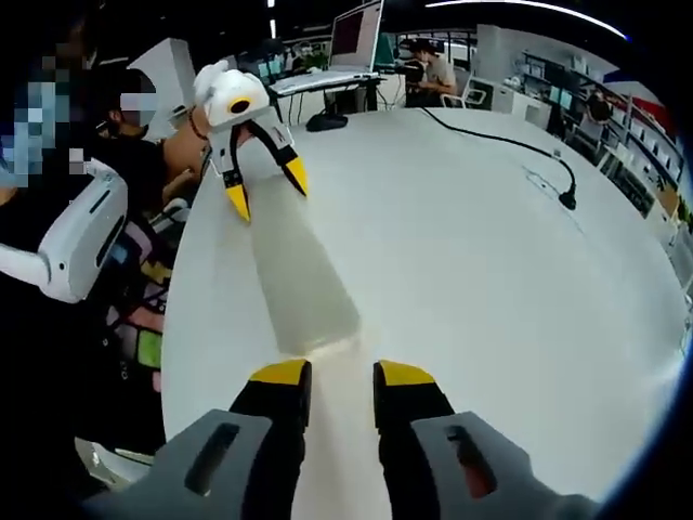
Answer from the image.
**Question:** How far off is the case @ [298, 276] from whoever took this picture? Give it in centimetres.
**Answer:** 20.5 centimetres.

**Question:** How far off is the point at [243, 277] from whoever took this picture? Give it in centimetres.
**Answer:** 21.7 centimetres.

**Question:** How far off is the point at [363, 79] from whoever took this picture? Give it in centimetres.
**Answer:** 45.0 centimetres.

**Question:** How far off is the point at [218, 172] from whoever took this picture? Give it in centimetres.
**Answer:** 23.8 centimetres.

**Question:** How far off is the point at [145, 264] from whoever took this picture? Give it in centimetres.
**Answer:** 23.0 centimetres.

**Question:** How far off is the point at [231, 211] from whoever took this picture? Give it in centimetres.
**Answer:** 30.0 centimetres.

